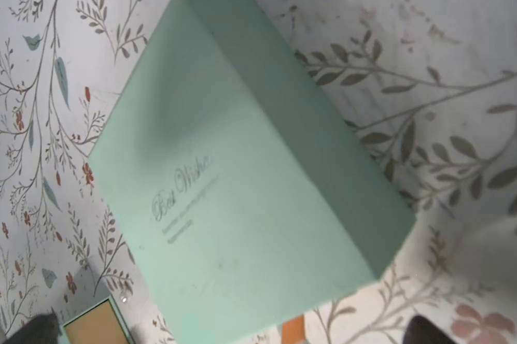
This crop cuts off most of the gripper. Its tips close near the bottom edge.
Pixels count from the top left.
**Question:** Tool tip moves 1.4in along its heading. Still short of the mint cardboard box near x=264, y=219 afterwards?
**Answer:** nope

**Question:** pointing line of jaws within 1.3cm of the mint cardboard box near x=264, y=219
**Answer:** nope

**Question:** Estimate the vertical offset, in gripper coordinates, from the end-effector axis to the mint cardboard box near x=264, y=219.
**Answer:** up: 1.0in

